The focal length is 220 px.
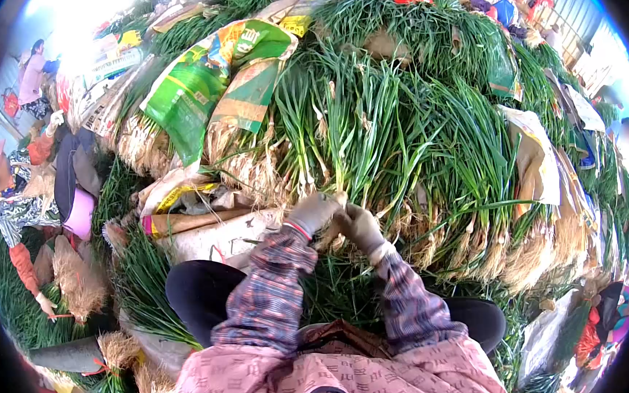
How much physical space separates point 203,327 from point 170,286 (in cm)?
10.0

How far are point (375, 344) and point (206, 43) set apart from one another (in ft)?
3.516

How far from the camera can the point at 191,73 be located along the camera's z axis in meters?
0.682

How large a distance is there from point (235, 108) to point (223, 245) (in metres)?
0.440

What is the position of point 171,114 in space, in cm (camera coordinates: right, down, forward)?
(-58.9, -33.8, 73.8)

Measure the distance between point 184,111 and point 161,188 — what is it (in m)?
0.299

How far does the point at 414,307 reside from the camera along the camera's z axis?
1.060 feet

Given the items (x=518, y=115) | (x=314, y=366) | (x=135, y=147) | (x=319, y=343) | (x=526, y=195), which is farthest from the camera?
(x=135, y=147)

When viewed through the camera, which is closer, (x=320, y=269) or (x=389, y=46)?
(x=320, y=269)

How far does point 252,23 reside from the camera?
641 mm

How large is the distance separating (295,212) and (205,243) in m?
0.456

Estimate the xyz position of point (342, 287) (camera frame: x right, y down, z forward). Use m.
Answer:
(0.091, 0.301, 0.689)

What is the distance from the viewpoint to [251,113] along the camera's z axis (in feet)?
2.012

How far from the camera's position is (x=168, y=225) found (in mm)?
662

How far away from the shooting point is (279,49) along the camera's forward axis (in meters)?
0.732

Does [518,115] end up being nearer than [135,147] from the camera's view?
Yes

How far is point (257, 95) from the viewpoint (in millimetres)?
652

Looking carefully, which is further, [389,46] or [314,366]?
[389,46]

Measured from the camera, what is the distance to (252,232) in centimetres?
66.6

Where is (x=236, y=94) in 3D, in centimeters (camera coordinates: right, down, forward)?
(-25.9, -33.5, 64.7)

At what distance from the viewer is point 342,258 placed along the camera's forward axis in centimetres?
63.3

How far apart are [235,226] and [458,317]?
2.217 feet

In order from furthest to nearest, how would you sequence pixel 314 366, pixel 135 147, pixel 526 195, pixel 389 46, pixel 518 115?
pixel 389 46 > pixel 135 147 > pixel 518 115 > pixel 526 195 > pixel 314 366
